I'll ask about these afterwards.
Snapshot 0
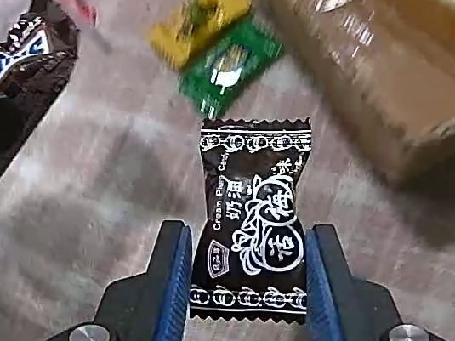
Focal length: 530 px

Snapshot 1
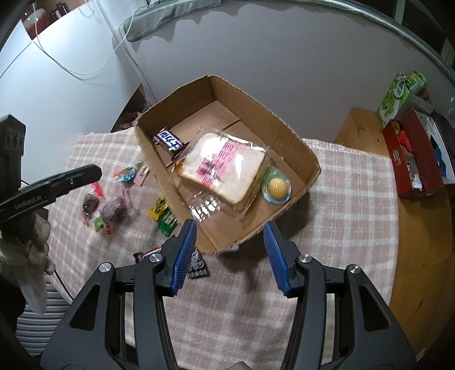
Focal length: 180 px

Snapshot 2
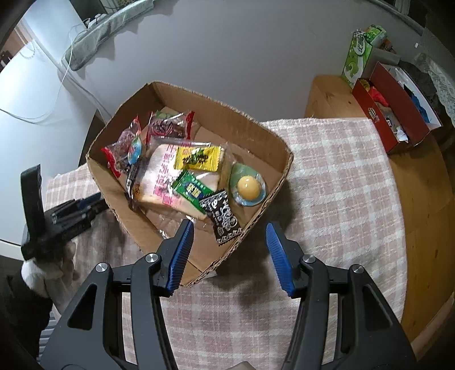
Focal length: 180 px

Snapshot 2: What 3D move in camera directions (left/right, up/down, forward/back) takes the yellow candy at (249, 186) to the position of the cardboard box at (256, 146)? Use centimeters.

right: 1.1 centimeters, up: 4.7 centimeters and forward: 1.3 centimeters

